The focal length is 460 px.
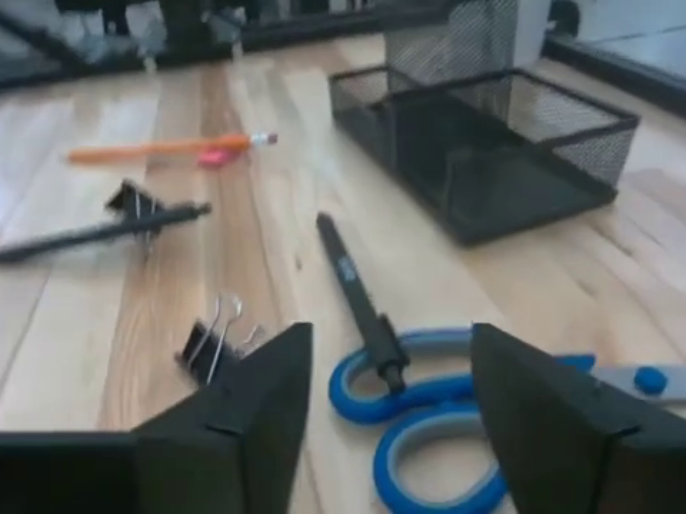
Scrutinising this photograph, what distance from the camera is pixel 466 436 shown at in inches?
6.36

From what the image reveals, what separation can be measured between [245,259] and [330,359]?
89mm

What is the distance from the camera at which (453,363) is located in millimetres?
189

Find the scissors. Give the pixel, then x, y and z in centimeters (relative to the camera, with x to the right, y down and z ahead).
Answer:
(433,414), at (3.1, 5.4, 15.7)

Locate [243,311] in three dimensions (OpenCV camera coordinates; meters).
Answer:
(-0.048, 0.027, 0.225)

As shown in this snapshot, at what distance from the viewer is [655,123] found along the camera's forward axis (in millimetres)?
343

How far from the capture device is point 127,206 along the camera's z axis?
0.856 ft

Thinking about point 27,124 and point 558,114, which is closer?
point 558,114

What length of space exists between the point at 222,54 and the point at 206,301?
0.45 meters

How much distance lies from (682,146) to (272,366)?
35.1cm

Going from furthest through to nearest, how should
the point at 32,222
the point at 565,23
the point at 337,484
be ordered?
the point at 565,23 > the point at 32,222 > the point at 337,484

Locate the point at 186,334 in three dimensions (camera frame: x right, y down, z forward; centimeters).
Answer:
(-7.3, 3.6, 21.6)

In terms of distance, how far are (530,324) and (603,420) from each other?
148mm

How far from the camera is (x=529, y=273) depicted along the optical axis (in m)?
0.23

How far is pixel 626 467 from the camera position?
0.06m

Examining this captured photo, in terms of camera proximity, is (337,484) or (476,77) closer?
(337,484)

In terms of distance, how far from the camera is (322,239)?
0.875 feet

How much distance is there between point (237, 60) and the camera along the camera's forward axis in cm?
57.6
